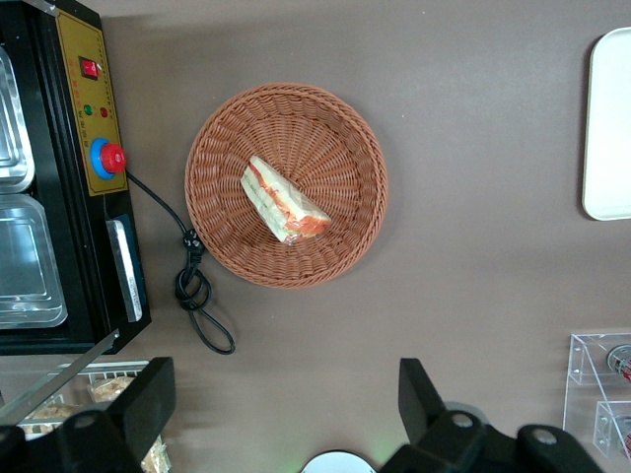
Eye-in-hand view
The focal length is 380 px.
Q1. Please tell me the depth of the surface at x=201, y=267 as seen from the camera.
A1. I'd say 64.2 cm.

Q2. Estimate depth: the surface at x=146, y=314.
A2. Close to 63.6 cm.

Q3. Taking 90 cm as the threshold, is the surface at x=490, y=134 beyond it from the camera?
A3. no

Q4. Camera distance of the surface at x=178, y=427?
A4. The depth is 71.9 cm.

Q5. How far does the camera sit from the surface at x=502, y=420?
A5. 67.3 cm.

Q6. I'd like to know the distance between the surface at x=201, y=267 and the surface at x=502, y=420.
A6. Best guess: 59.0 cm.

